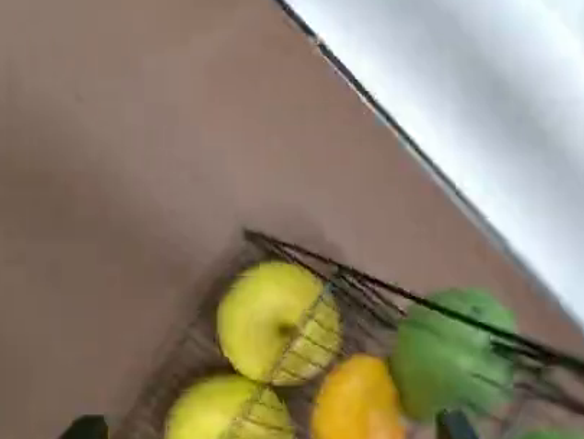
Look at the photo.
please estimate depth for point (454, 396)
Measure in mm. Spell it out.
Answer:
three hundred twenty-three millimetres
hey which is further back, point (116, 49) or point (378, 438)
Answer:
point (116, 49)
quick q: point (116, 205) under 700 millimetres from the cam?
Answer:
yes
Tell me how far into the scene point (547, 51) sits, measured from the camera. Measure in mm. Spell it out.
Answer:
six hundred thirty-six millimetres
